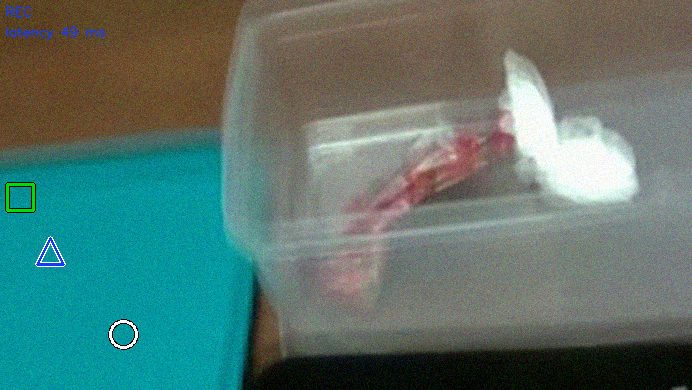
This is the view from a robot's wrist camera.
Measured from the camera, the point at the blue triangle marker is 0.495 metres away.
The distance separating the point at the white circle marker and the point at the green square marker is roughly 0.162 metres.
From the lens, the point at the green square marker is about 0.537 metres away.
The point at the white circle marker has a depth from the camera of 0.437 metres.
